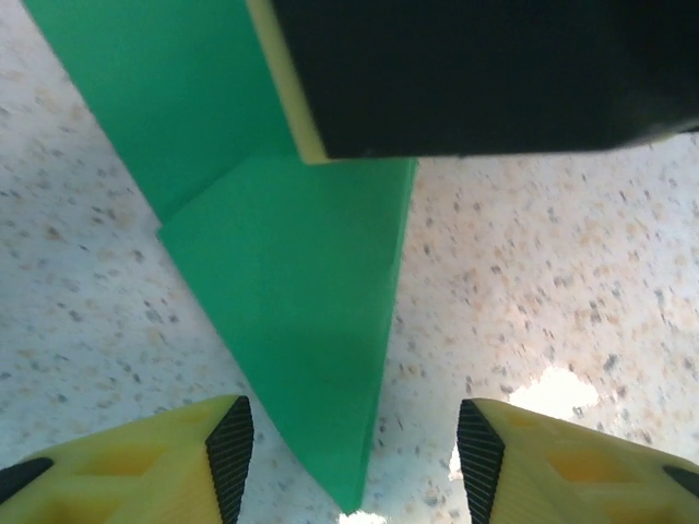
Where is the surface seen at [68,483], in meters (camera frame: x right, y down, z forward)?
(-0.039, 0.031, 0.058)

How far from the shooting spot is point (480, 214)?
0.13m

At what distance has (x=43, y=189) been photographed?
12.4 centimetres

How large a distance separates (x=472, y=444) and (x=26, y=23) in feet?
0.56

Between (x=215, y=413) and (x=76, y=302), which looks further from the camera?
(x=76, y=302)

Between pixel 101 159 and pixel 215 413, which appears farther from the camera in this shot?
pixel 101 159

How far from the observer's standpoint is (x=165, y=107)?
0.424ft

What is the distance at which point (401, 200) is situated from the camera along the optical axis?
0.428 ft

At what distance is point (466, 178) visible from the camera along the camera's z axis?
133mm

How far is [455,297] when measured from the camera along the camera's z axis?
0.423 feet

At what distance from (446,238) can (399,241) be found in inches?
0.58

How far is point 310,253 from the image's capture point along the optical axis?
12.7cm

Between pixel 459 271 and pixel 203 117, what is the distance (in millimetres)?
91

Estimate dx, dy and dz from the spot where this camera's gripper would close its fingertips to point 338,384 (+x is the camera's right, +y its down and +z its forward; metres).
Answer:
(-0.005, 0.002, 0.030)

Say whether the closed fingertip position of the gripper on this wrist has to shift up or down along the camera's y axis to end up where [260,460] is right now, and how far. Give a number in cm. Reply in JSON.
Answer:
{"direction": "down", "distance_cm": 2.2}

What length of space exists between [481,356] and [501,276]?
0.082ft

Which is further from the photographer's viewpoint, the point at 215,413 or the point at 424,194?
the point at 424,194

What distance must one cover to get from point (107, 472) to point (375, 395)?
7.4cm

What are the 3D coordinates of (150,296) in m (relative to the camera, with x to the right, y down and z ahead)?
(-0.058, 0.010, 0.123)

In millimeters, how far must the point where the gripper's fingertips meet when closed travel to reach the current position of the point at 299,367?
34

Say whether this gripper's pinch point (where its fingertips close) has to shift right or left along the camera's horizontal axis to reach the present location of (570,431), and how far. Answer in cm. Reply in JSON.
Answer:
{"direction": "right", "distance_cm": 3.7}

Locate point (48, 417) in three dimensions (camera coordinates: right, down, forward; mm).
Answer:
(-84, 44, 118)

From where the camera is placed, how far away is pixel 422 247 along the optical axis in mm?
130

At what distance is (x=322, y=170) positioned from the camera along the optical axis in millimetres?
130
